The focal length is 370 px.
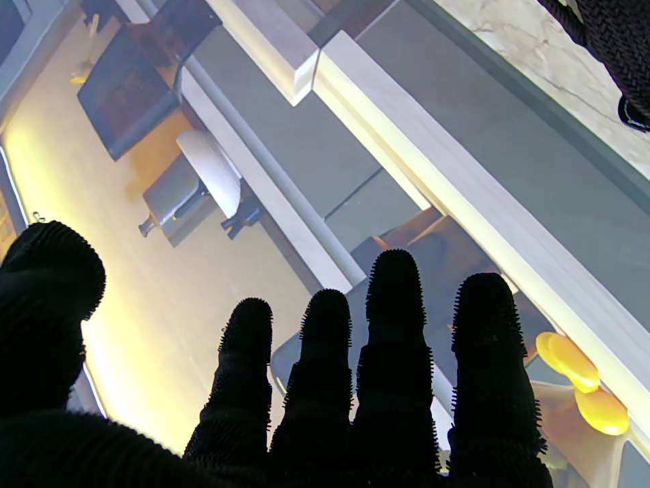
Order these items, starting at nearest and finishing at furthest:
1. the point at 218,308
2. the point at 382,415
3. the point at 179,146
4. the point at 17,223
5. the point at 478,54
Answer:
the point at 382,415 → the point at 478,54 → the point at 218,308 → the point at 179,146 → the point at 17,223

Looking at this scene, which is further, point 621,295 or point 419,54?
point 419,54

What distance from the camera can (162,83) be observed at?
1.715 ft

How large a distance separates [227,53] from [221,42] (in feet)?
0.07

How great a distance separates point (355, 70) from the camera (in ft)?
1.41

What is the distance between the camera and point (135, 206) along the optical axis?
51.0cm

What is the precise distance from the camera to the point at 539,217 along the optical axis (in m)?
0.35

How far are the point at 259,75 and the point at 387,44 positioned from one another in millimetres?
159

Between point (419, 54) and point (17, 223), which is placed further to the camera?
point (17, 223)

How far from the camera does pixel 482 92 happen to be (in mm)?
384

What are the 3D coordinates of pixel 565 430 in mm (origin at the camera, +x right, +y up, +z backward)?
(204, -158, -316)

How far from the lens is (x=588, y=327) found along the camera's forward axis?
32.5 centimetres

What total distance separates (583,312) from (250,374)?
1.066 ft

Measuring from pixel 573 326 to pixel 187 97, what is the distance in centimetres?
51.7

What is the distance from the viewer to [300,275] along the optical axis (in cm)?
41.6

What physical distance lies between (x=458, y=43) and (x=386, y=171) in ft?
0.50

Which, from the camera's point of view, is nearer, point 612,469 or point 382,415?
point 382,415

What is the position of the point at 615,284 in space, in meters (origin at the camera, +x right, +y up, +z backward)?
(0.248, -0.035, -0.325)

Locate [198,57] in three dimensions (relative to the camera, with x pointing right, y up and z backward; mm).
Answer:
(-173, 254, -506)

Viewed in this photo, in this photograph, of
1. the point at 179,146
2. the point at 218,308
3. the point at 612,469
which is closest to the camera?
the point at 612,469

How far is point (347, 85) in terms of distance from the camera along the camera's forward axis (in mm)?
430

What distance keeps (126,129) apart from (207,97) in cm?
14.4

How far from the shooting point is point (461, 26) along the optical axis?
1.306ft
